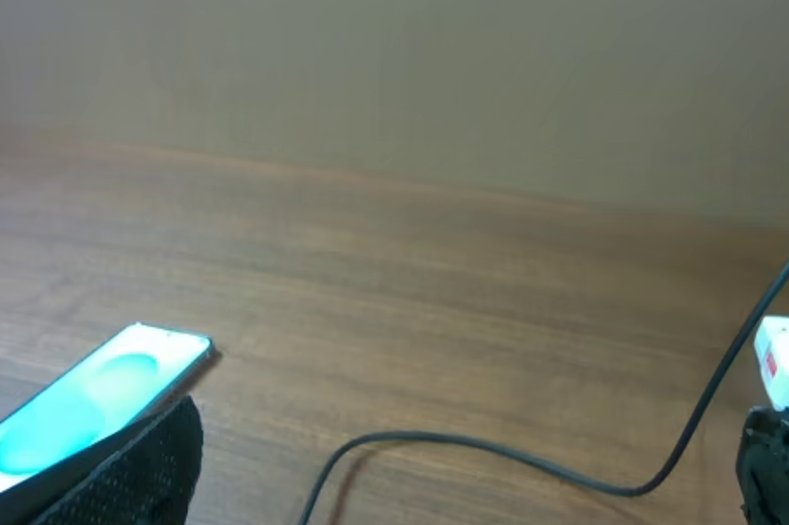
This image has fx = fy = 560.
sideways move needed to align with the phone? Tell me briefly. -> For the phone: 8.4 inches left.
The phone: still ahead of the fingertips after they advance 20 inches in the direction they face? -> no
